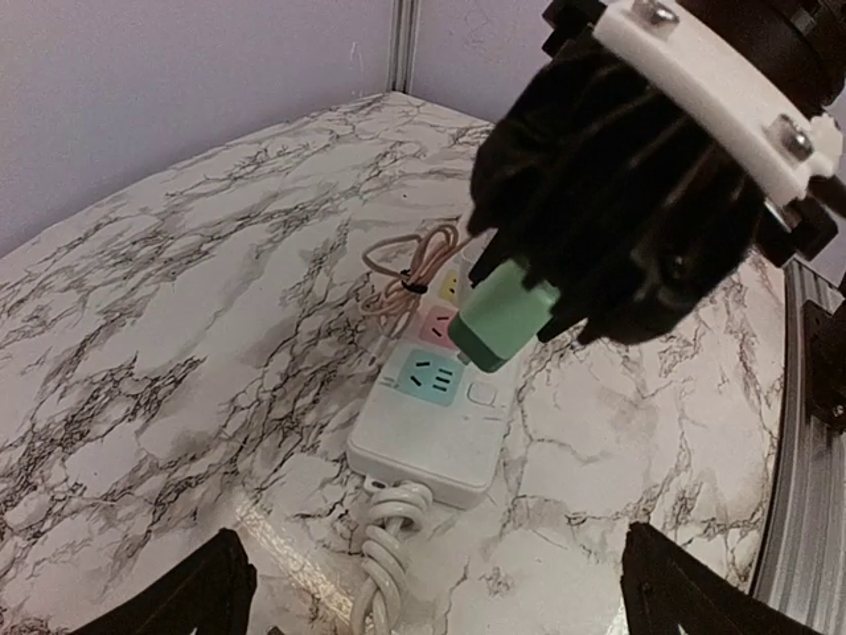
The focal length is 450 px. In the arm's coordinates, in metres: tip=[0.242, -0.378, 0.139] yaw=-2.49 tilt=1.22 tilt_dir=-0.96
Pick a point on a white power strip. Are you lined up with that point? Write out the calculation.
White power strip: pixel (430, 426)
Spot straight below the gripper: (405, 625)
Error right in the picture ≈ 0.009 m
Error up in the picture ≈ 0.100 m
Picture right, in the arm's axes = (cos(yaw), sin(yaw)) = (cos(-2.49), sin(-2.49)) = (-0.795, -0.606)
Picture up, in the arm's axes = (-sin(yaw), cos(yaw)) = (0.606, -0.795)
Move = error right * picture right + error up * picture up = 0.009 * (-0.795, -0.606) + 0.100 * (0.606, -0.795) = (0.053, -0.085) m
Goal = tip + move = (0.242, -0.378) + (0.053, -0.085) = (0.295, -0.463) m
Distance to move = sqrt(0.053^2 + (-0.085)^2) = 0.100 m
Lined up (within 0.02 m)? 0.100 >= 0.02, so no
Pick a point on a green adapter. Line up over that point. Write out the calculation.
Green adapter: pixel (504, 314)
Spot straight below the gripper: (405, 625)
Error right in the picture ≈ 0.024 m
Error up in the picture ≈ 0.085 m
Picture right, in the arm's axes = (cos(yaw), sin(yaw)) = (cos(-2.49), sin(-2.49)) = (-0.795, -0.606)
Picture up, in the arm's axes = (-sin(yaw), cos(yaw)) = (0.606, -0.795)
Move = error right * picture right + error up * picture up = 0.024 * (-0.795, -0.606) + 0.085 * (0.606, -0.795) = (0.032, -0.082) m
Goal = tip + move = (0.242, -0.378) + (0.032, -0.082) = (0.274, -0.460) m
Distance to move = sqrt(0.032^2 + (-0.082)^2) = 0.088 m
Already lined up (within 0.02 m)? 0.088 >= 0.02, so no
